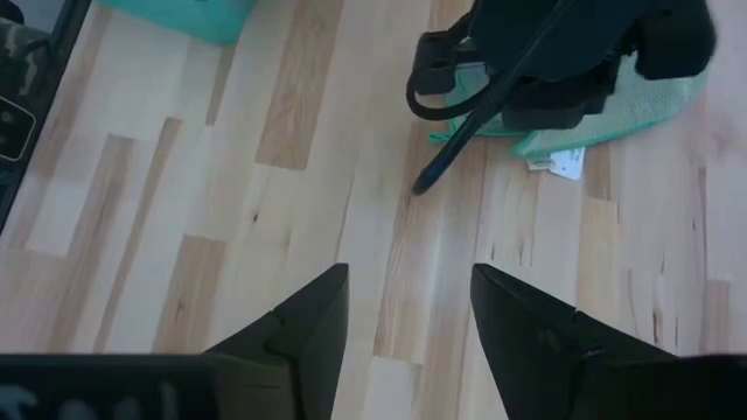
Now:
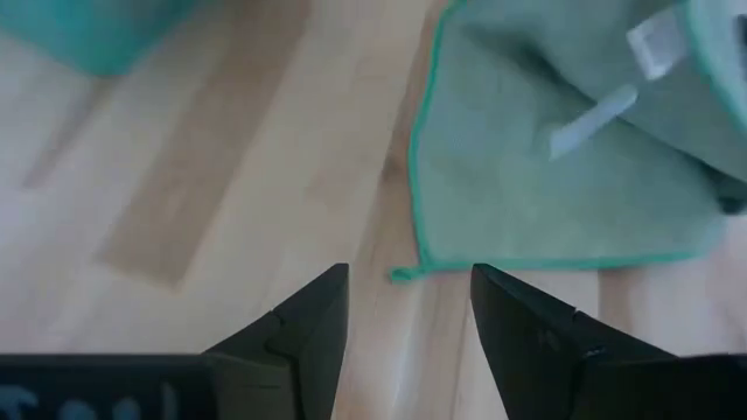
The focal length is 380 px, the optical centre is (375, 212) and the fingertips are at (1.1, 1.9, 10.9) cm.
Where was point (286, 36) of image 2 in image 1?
out of view
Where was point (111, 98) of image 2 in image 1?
[235, 57]
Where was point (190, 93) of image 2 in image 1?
[282, 45]
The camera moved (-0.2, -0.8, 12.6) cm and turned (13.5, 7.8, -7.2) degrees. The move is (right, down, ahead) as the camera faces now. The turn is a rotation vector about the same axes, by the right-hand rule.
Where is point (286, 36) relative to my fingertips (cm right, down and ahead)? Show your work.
In image 1: out of view, so can't triangulate
Depth ≈ 28.9 cm
Right of the camera = (x − centre x) × depth / focal length = (286 − 375) × 28.9 / 380 = -6.8 cm
Down from the camera = (y − centre y) × depth / focal length = (36 − 212) × 28.9 / 380 = -13.4 cm
From the fingertips = (right, down, depth) − fingertips = (-6.8, -13.4, 28.9) − (1.1, 1.9, 10.9) = (-7.9, -15.3, 18.0) cm
Would the fingertips close on that exact spot? no
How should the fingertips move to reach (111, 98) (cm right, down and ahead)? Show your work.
In image 1: (235, 57)
Lens distortion: small
With the camera's turn undone = (235, 57) rotated by (-13.5, -7.8, 7.2) degrees = (201, 129)
Shift in x = 201 − 111 = 90 px
Pixels from centre = 201 − 375 = -174 px
Depth = (focal length × move right − pixels from centre × move ahead) / shift = (380 × (-0.2) − (-174) × 12.6) / 90 = (-76 − (-2192.4)) / 90 = 2116.4 / 90 = 23.5 cm
Right of the camera ≈ -16.6 cm
Down from the camera ≈ -7.1 cm
From the fingertips = (right, down, depth) − fingertips = (-16.6, -7.1, 23.5) − (1.1, 1.9, 10.9) = (-17.7, -9.0, 12.6) cm
Would the fingertips close on that exact spot? no
